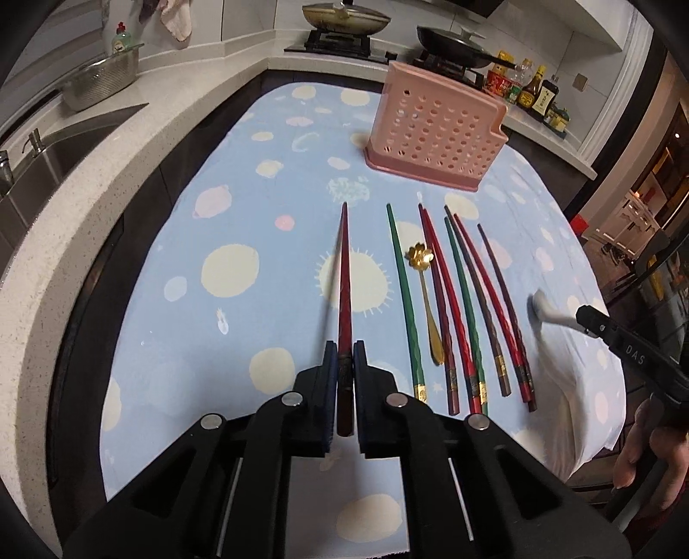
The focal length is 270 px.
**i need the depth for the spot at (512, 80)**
81 cm

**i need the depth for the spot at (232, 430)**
6 cm

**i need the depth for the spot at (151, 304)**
18 cm

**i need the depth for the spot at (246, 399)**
16 cm

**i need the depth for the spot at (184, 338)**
17 cm

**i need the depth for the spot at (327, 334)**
20 cm

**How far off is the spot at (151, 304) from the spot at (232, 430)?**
18 cm

